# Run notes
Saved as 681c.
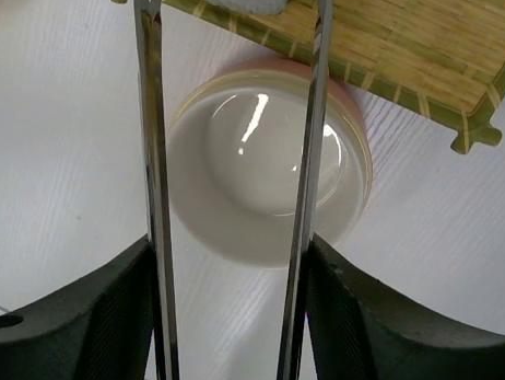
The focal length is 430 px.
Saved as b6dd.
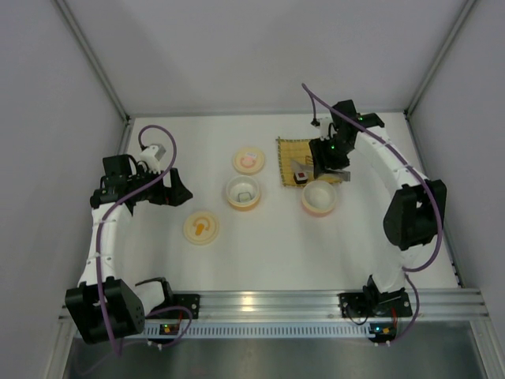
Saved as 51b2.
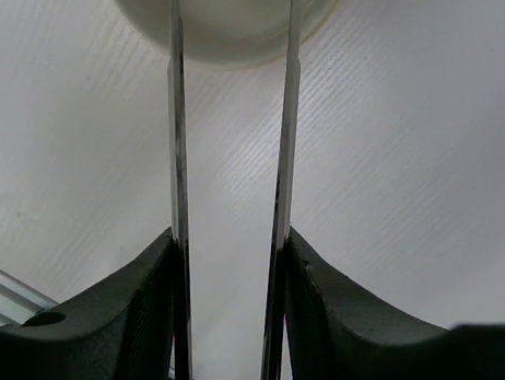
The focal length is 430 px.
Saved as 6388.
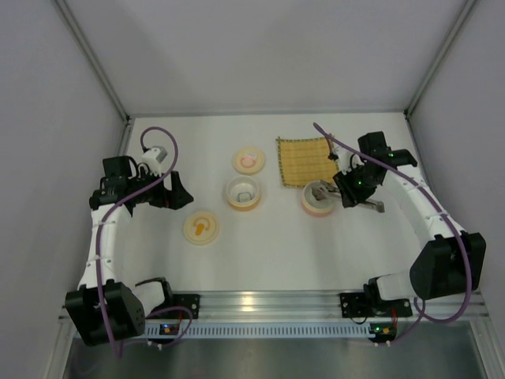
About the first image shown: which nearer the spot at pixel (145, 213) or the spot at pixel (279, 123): The spot at pixel (279, 123)
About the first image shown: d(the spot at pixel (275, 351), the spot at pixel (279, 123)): 21 centimetres
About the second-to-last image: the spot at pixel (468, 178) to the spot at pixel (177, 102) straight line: 19 centimetres
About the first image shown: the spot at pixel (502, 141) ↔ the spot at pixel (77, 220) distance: 30 centimetres
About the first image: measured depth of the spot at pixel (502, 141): 24 centimetres
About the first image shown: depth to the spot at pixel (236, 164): 27 centimetres
